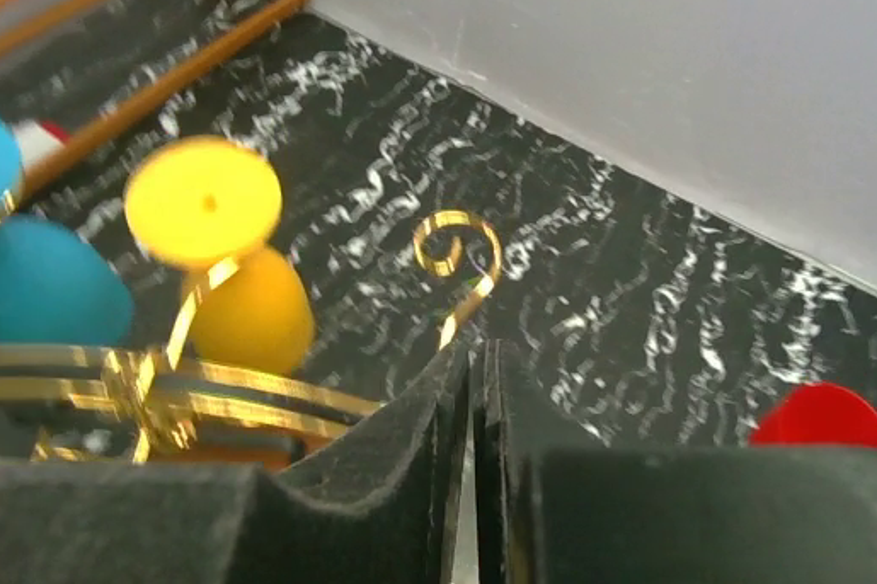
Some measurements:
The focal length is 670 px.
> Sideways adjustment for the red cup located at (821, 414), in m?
Looks like 0.236 metres right.
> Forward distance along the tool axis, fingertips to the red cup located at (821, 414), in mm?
145 millimetres along the approach axis.
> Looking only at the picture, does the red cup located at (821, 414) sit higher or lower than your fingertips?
In the picture, the red cup located at (821, 414) appears lower than the fingertips.
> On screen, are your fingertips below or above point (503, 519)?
In the image, the fingertips are above point (503, 519).
